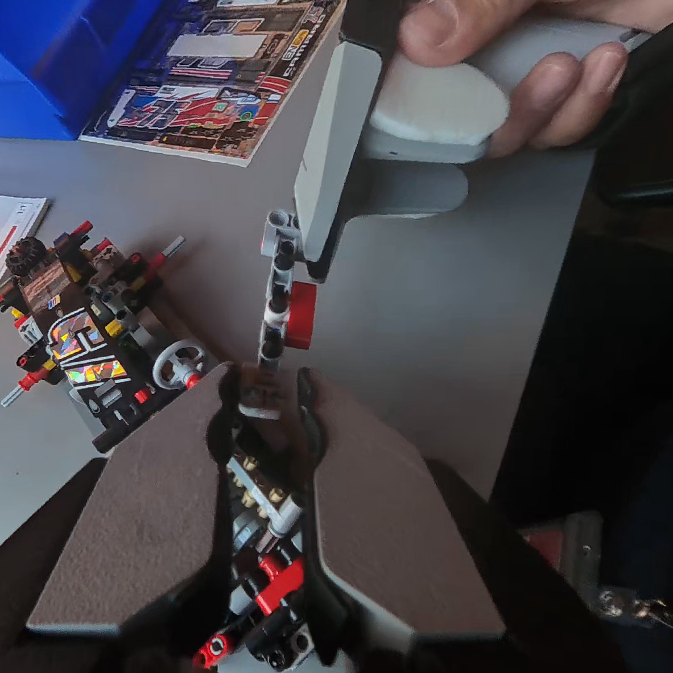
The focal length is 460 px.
Q1. Does the spot at (263, 382) fall at a range of less than 3 inches from the camera?
1) Yes
2) No
A1. 2)

Q2. Which one is farther, camera-wise: the spot at (656, 398) or the spot at (174, 5)?
1) the spot at (174, 5)
2) the spot at (656, 398)
A2. 1)

Q3. What's the depth of the spot at (40, 384) in this frame?
1) 16.6 inches
2) 9.6 inches
A3. 2)

Q4. how far away is the spot at (174, 5) from the spot at (40, 384)
1) 8.0 inches
2) 13.1 inches
A4. 2)

Q5. Judging from the image, how far is the spot at (459, 545) from the spot at (326, 251)?
1) 4.3 inches
2) 0.6 inches
3) 2.2 inches
4) 1.1 inches
A5. 1)

